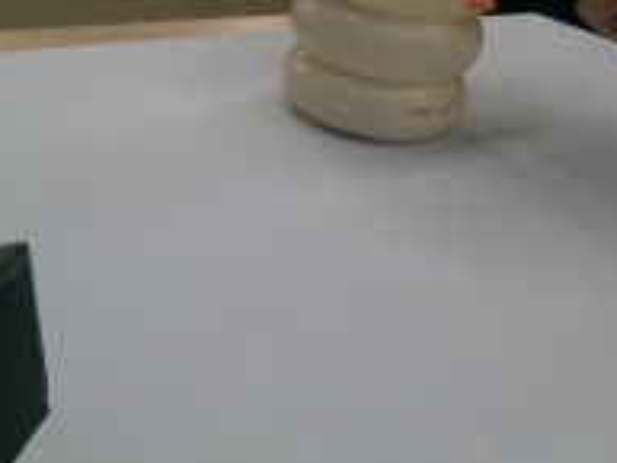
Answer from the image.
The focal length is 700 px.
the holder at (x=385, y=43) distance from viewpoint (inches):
13.4
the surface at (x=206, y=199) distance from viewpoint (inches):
11.5
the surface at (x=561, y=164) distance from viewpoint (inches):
15.2
